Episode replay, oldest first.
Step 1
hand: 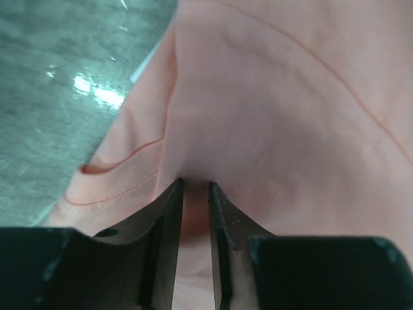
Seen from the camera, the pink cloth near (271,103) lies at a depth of 13.4 centimetres.
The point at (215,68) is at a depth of 12.2 centimetres.
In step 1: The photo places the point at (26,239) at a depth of 3.3 centimetres.
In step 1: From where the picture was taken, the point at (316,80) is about 13.0 centimetres away.
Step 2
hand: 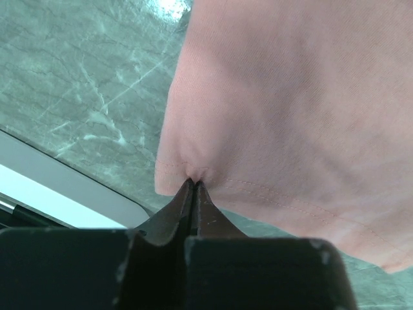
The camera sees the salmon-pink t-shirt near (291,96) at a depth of 10.8 centimetres.
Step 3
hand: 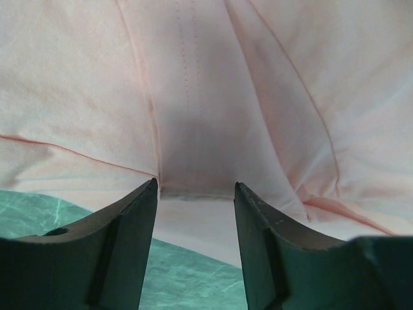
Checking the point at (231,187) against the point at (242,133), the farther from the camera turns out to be the point at (231,187).
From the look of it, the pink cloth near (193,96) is 13.6 centimetres from the camera.
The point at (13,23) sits 11.6 centimetres from the camera.
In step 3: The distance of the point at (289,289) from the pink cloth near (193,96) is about 10.3 centimetres.
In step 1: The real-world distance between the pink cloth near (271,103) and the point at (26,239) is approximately 12.3 centimetres.
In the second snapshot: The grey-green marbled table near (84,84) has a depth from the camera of 11.8 centimetres.
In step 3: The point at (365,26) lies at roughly 11.4 centimetres from the camera.
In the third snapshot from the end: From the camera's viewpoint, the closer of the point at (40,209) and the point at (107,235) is the point at (107,235).
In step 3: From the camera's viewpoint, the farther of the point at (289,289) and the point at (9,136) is the point at (9,136).
